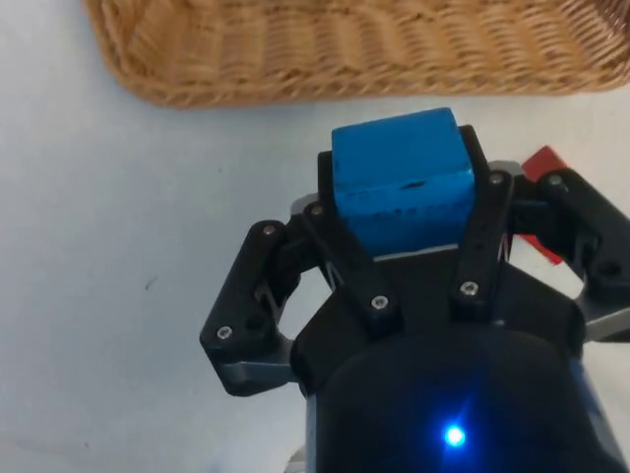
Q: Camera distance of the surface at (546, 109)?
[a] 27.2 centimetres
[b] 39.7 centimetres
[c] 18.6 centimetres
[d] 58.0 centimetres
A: b
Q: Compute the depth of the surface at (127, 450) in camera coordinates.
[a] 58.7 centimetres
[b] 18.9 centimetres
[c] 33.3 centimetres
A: a
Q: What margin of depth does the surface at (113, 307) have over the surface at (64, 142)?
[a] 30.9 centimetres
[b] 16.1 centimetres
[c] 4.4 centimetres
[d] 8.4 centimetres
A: d
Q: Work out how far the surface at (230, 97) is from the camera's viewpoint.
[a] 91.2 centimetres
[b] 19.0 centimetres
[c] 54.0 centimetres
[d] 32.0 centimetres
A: d
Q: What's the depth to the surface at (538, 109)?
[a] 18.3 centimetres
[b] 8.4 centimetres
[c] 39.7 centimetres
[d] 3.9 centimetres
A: c
